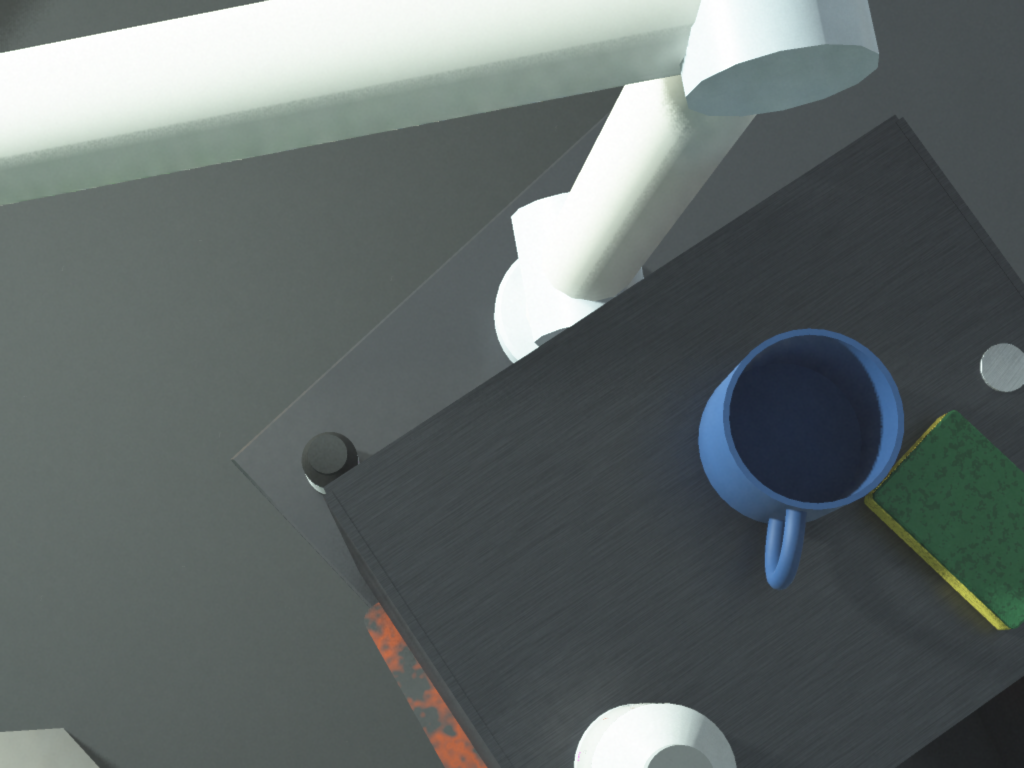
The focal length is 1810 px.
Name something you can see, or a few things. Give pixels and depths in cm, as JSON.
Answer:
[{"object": "coin", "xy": [1003, 367], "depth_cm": 95.1}, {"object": "sponge", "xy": [961, 515], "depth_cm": 91.3}]

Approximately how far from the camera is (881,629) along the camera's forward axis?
92.6 cm

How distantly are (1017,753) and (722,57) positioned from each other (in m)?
0.817

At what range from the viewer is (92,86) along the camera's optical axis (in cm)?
80.7

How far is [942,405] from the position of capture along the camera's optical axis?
3.111 feet

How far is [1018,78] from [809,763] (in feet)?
2.784

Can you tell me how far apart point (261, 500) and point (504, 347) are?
2.279 feet

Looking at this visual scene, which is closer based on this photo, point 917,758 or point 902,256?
point 902,256

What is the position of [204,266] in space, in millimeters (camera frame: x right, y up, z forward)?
(-364, 139, 2142)

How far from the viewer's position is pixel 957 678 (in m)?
0.924

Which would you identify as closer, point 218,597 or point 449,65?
point 449,65

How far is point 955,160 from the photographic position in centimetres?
155.1

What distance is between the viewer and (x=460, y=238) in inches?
85.17

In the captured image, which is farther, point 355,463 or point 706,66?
point 355,463

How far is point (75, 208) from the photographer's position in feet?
7.043

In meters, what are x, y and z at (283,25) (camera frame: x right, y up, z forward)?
(-0.102, 0.160, 0.806)

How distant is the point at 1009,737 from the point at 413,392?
54.8 cm

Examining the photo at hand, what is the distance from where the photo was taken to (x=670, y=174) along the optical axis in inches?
39.40
